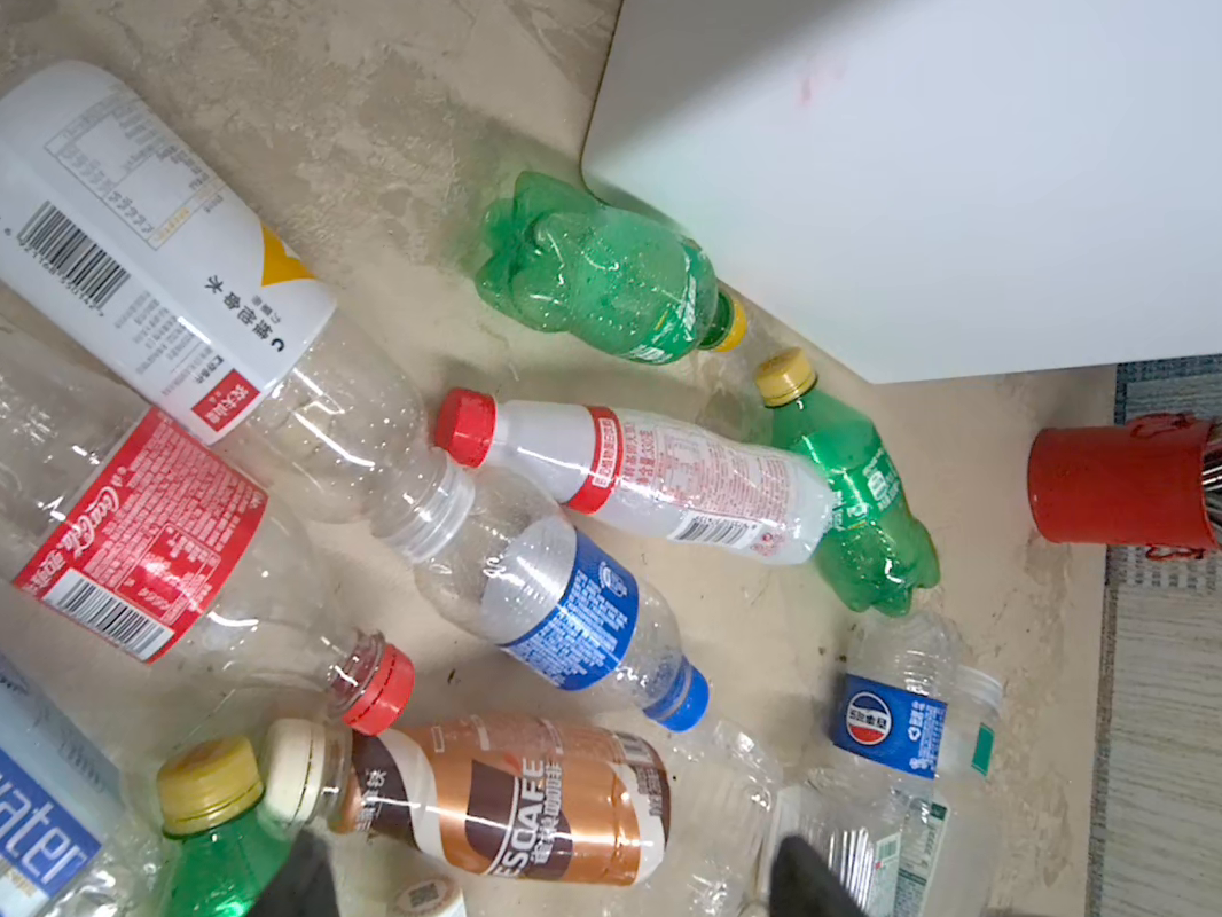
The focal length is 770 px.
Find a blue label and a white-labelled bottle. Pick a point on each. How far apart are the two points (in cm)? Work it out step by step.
Blue label: at (574, 648), depth ≈ 31.1 cm
White-labelled bottle: at (643, 471), depth ≈ 34.1 cm
Difference across the image ≈ 7.2 cm
Depth difference = 34.1 − 31.1 = 3.0 cm
Distance = √(difference across the image² + depth difference²) = √(7.2² + 3.0²) = 7.8 cm
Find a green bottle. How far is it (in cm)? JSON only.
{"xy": [589, 271], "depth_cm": 32.1}
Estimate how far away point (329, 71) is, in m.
0.325
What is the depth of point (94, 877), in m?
0.214
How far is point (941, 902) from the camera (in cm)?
44.3
